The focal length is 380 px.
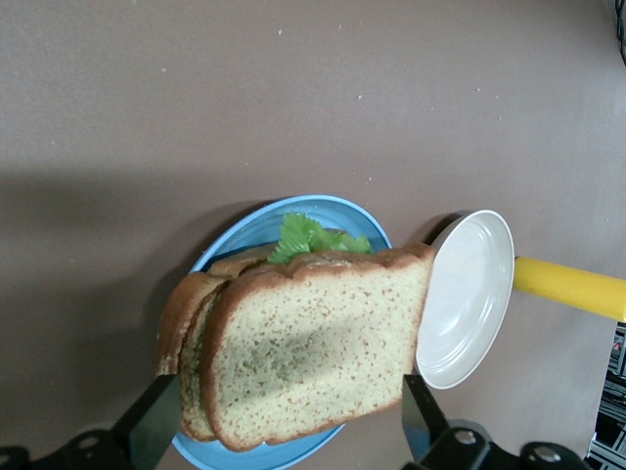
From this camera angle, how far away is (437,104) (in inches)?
14.01

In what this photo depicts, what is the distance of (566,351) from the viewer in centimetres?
83.6

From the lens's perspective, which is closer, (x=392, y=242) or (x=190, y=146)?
(x=190, y=146)

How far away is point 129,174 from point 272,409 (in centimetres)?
14.5

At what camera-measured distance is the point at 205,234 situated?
23.2 centimetres

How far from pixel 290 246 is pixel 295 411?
0.092 metres

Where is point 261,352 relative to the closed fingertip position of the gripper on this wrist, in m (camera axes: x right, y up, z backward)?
(-0.017, 0.005, -0.027)

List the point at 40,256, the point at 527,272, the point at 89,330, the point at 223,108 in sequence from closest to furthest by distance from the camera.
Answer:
the point at 40,256 < the point at 89,330 < the point at 223,108 < the point at 527,272

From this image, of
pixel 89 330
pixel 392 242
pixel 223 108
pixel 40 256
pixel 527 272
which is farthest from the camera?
pixel 527 272

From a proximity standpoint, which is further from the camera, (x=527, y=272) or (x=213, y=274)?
(x=527, y=272)

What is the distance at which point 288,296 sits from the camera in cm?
19.2

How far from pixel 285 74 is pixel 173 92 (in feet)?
0.249

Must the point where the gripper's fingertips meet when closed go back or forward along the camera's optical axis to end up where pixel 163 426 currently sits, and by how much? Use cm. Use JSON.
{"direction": "back", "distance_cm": 3.1}

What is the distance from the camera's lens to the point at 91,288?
0.196 m

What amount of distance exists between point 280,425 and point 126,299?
10.9 centimetres

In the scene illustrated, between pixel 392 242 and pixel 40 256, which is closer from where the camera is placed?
pixel 40 256

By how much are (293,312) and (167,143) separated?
11.5cm

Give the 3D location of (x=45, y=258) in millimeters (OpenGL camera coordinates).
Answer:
(-130, -9, -181)

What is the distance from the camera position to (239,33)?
22.1 centimetres

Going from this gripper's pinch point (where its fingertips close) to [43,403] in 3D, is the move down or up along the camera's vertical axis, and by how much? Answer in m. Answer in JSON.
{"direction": "down", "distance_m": 0.022}

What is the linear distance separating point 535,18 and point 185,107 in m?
0.450

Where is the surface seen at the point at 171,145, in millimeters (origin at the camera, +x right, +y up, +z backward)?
(-80, 52, -209)

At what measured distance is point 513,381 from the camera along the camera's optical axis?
63.9 cm

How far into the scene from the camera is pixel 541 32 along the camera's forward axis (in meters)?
0.462

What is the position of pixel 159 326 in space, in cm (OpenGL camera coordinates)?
(-8.4, -4.7, -20.3)

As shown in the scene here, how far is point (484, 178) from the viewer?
17.32 inches

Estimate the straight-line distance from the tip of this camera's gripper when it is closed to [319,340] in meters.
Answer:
0.044
